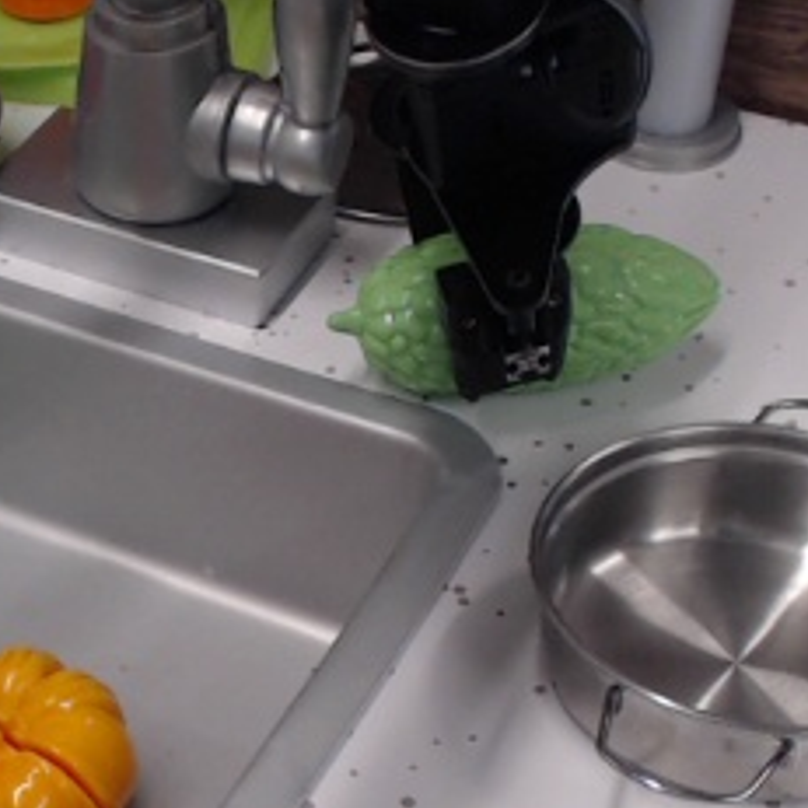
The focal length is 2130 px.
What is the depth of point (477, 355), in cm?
50.4
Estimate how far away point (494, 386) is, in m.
0.532
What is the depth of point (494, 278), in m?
0.472
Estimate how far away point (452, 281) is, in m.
0.492
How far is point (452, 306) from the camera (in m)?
0.491
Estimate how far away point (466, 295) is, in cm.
48.9
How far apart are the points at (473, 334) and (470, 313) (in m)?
0.008
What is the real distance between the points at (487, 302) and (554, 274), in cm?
1.6
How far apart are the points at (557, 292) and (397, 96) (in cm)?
7.1
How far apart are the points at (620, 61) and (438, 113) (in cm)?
4.0
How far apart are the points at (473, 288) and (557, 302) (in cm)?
2.0
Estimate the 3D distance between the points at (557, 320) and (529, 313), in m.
0.023
